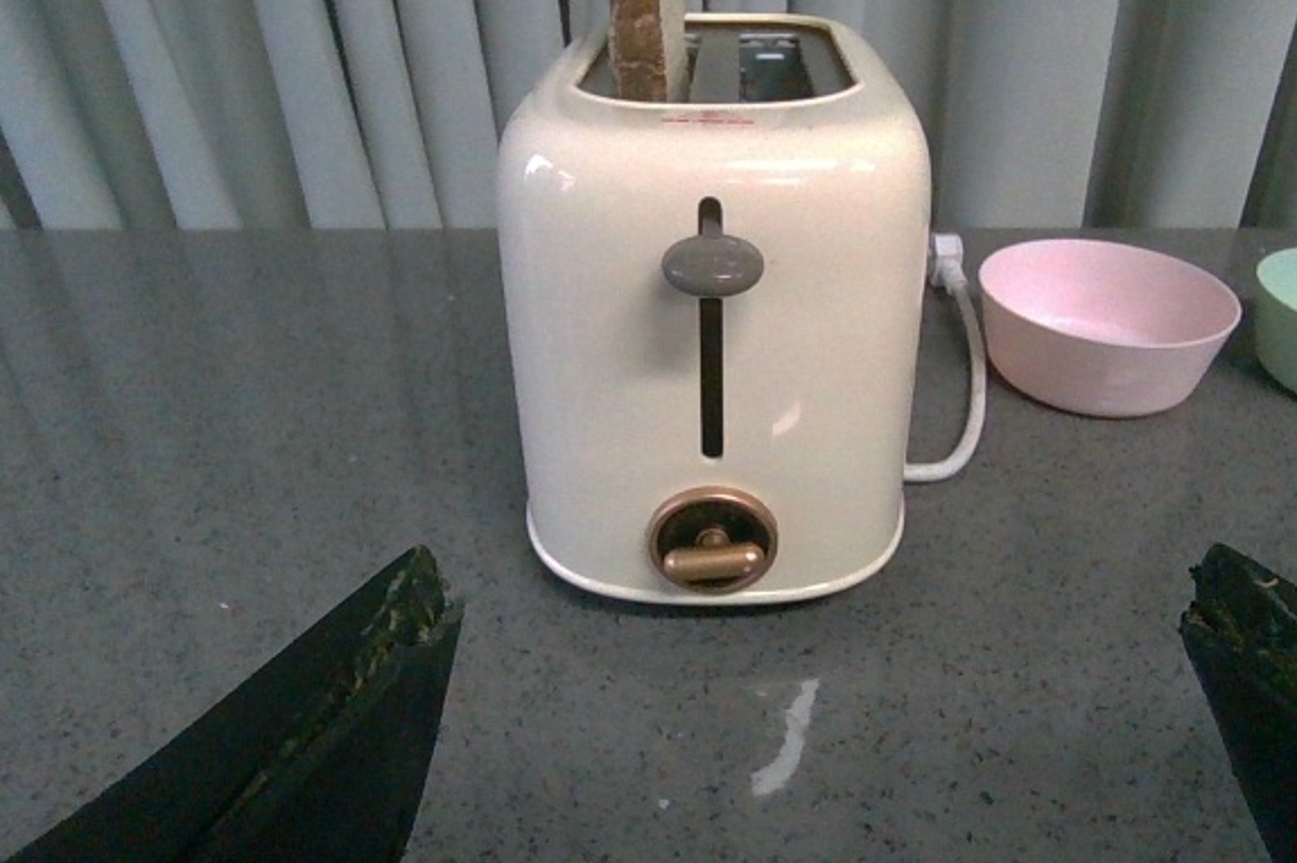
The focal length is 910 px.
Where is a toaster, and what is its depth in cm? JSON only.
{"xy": [715, 254], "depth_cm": 21.0}
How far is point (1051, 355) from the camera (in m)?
0.394
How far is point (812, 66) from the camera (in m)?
0.328
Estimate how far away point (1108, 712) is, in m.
0.267
